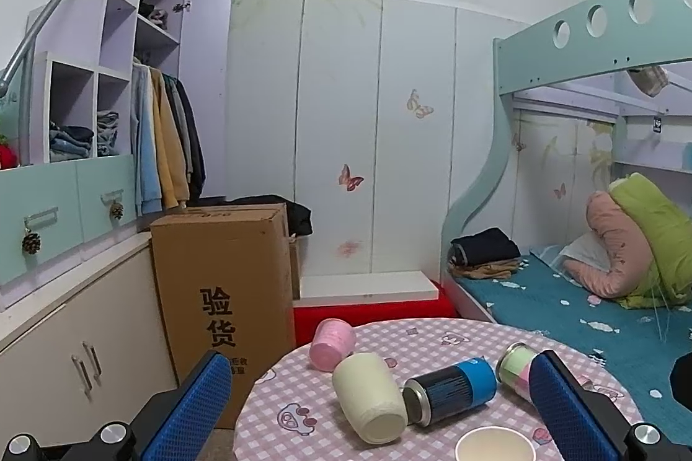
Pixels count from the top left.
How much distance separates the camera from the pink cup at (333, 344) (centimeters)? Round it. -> Roughly 56 centimeters
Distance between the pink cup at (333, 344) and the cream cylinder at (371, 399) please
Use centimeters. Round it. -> Roughly 17 centimeters
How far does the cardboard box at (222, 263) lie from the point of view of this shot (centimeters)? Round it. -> Roughly 114 centimeters
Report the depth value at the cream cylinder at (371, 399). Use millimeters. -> Roughly 407 millimeters
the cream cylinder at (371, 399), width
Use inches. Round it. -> Roughly 3 inches
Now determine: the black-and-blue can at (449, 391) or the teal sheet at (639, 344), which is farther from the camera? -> The teal sheet
